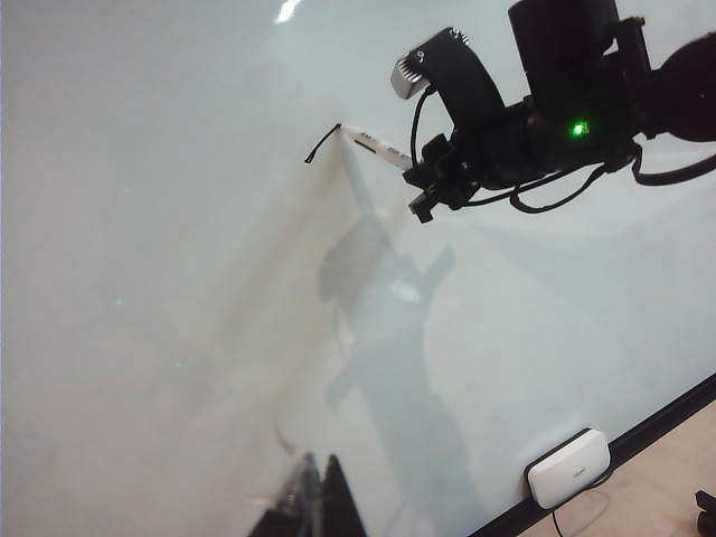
The whiteboard seen at column 219, row 302 sits on which side of the fingers, left or right?
Answer:
left
Would the whiteboard seen at column 219, row 302 remain out ahead of the end effector after it moves 20 centimetres forward?
Answer:
yes
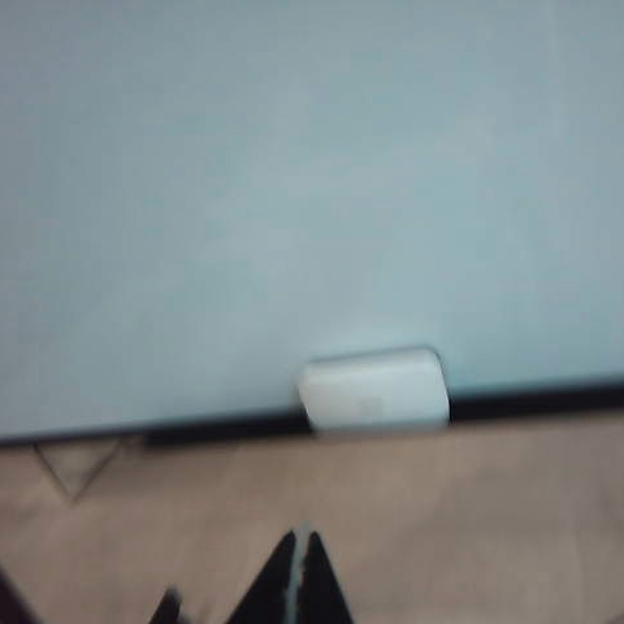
The whiteboard seen at column 199, row 198 sits on which side of the fingers, left or right?
Answer:
left
Would the whiteboard seen at column 199, row 198 remain out ahead of the end effector after it moves 20 centimetres forward?
Answer:
yes
